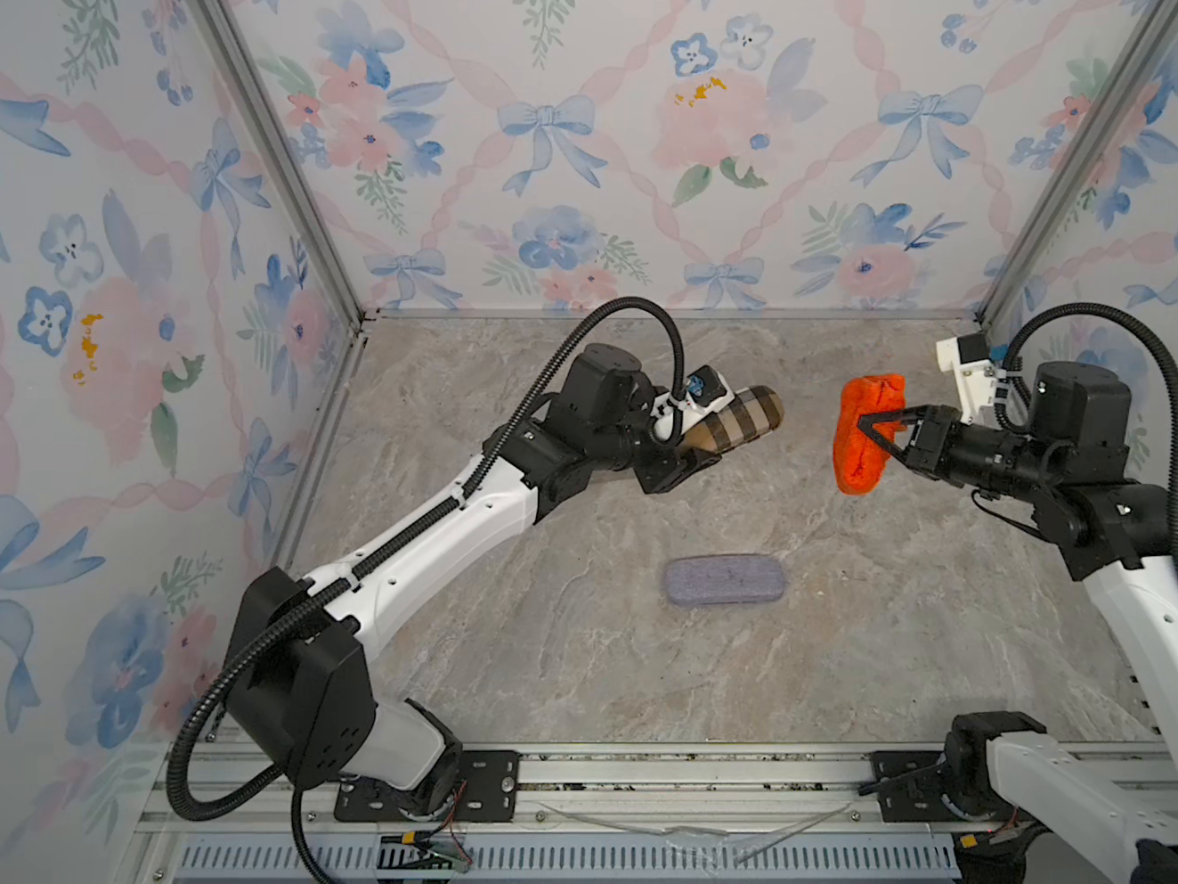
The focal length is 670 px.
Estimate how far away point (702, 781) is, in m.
0.78
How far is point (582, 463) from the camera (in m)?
0.59
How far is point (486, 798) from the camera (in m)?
0.75
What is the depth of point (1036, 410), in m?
0.56
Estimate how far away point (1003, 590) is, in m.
0.91
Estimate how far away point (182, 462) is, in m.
0.79
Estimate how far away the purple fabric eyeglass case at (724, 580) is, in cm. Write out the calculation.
True size ~ 16.4 cm
Opposite edges: (663, 580), (785, 580)
Size in the image = 785 - 663 = 122 px
Distance = focal length * true size / size in the image = 670 * 16.4 / 122 = 90.1 cm
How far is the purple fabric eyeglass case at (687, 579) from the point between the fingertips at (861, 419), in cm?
33.4
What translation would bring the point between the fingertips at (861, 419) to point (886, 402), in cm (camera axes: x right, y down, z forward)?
1.9, -1.8, -2.0
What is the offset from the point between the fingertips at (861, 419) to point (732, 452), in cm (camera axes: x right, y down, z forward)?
-12.7, 4.1, 6.2
